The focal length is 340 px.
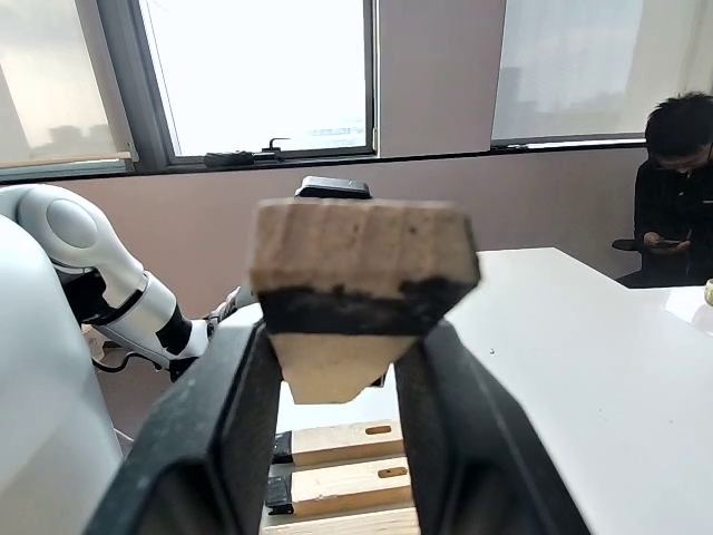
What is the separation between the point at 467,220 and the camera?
61mm

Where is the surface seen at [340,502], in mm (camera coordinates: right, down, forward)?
(-10, 203, 319)

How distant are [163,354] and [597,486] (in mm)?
477

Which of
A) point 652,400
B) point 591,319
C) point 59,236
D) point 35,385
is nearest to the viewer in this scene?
point 35,385

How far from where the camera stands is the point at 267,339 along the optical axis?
3.14 inches

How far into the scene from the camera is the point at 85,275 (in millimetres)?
311

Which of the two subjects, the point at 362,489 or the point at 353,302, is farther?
the point at 362,489

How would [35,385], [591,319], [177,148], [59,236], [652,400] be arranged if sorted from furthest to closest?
1. [177,148]
2. [591,319]
3. [652,400]
4. [59,236]
5. [35,385]

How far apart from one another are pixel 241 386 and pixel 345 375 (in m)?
0.04

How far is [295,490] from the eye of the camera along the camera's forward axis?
1.064ft

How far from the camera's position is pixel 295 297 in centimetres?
6.0

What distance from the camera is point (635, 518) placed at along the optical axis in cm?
29.7

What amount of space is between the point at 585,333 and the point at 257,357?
0.62m

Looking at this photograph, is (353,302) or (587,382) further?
(587,382)

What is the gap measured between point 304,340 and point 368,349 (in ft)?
0.05

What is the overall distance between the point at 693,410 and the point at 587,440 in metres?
0.15

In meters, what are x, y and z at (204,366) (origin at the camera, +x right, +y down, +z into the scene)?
(-0.030, 0.016, 0.068)

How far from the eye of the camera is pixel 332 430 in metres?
0.39

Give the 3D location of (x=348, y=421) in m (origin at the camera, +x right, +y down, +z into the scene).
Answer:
(-0.004, 0.167, 0.418)

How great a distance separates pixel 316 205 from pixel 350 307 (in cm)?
1.9

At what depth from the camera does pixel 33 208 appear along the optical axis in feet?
0.90

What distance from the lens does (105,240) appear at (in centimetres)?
31.7

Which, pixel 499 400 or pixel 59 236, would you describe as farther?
pixel 59 236
